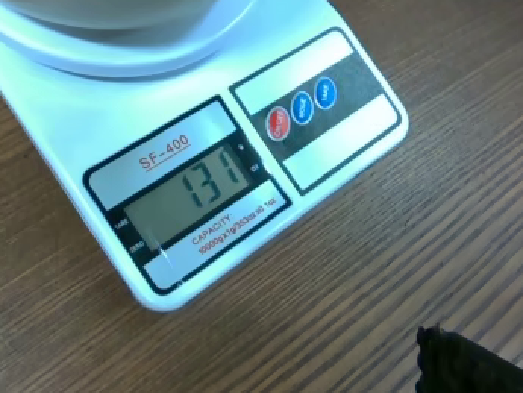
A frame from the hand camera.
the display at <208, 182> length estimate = 2 in
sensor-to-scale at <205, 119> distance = 8 in
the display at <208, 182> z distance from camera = 8 in
